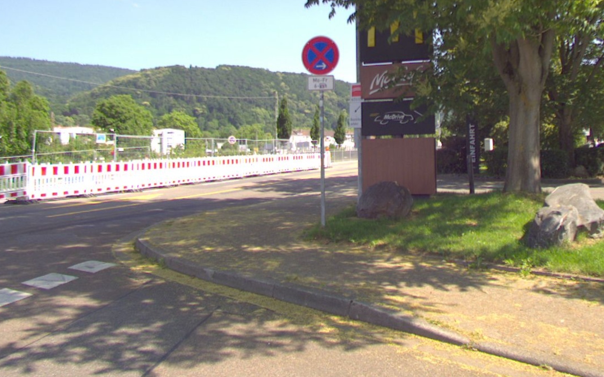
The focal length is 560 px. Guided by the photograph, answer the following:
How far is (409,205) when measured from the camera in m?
8.86

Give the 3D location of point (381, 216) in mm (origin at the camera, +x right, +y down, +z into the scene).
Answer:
(1247, 427, 8737)

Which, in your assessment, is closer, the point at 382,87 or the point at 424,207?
the point at 424,207

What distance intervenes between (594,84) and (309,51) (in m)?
15.9

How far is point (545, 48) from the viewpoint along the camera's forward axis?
341 inches

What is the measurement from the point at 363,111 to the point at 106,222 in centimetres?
574

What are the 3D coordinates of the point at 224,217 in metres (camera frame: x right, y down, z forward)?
(-1.45, 0.52, 10.87)

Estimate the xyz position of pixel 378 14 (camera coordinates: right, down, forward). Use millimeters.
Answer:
(1367, -2991, 9624)

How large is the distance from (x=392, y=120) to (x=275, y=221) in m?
3.04

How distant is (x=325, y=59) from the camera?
27.3 ft

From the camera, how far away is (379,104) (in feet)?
35.9

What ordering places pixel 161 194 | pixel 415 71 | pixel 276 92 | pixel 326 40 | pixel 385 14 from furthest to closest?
pixel 276 92
pixel 161 194
pixel 415 71
pixel 385 14
pixel 326 40

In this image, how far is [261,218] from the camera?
10.5m

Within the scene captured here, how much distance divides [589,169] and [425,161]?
11361 millimetres

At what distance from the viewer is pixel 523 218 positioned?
24.7ft

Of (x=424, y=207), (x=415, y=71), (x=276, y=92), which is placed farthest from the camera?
(x=276, y=92)

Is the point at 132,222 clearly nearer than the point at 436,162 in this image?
No

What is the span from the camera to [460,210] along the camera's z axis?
859cm

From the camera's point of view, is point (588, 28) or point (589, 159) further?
point (589, 159)

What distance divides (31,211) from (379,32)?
30.1 feet

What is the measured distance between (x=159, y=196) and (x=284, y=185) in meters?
6.25

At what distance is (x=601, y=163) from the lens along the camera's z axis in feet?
61.6

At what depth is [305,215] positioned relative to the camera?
1066 cm
